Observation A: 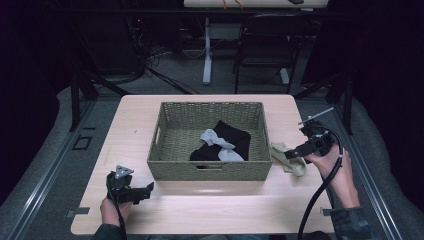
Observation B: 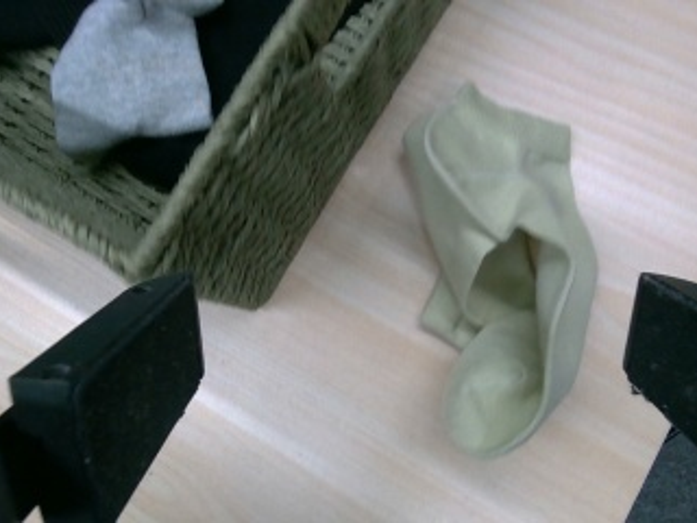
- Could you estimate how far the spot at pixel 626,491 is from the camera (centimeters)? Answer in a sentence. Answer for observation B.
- The spot at pixel 626,491 sits about 21.3 cm away.
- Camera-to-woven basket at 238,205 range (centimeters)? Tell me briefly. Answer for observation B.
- 16.1 cm, roughly.
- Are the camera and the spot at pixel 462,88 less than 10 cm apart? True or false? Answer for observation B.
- False.
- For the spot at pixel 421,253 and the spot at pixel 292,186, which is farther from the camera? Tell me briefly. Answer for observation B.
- Farther: the spot at pixel 421,253
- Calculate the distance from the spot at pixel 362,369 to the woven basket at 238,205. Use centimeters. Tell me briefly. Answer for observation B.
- ~11.4 cm
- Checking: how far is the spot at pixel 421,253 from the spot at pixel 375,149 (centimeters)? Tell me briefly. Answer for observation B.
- Around 6.1 cm.
